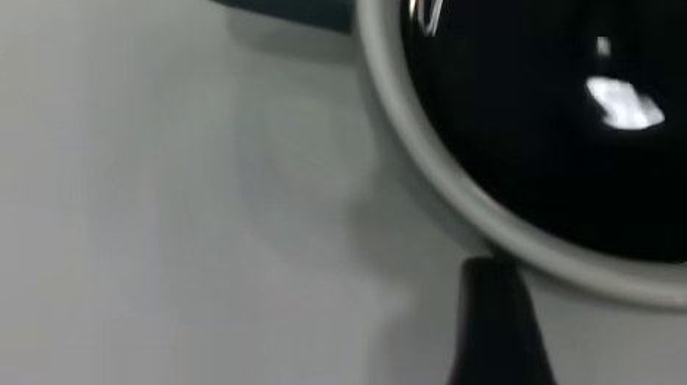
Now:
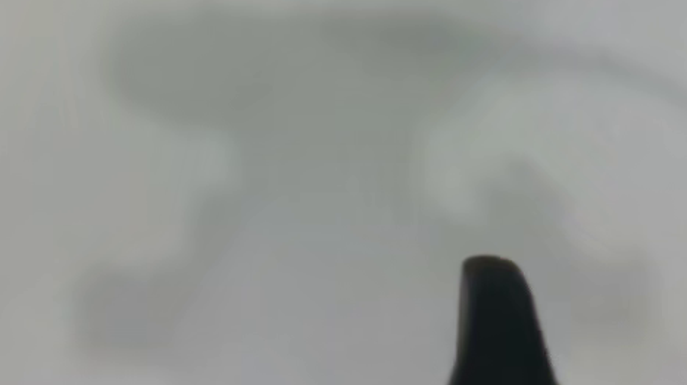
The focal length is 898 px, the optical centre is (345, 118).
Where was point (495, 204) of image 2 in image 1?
out of view
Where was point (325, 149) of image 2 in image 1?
out of view
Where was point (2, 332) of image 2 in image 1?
out of view
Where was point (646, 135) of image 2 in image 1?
out of view
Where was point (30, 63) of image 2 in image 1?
out of view
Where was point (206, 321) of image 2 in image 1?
out of view
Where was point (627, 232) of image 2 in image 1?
out of view
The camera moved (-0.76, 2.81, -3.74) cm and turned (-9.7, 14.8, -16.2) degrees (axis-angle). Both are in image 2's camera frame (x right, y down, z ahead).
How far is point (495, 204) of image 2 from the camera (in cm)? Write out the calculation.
In image 1: out of view, so can't triangulate
Estimated depth ≈ 26.4 cm
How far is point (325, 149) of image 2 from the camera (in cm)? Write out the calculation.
In image 1: out of view, so can't triangulate
Estimated depth ≈ 25.8 cm
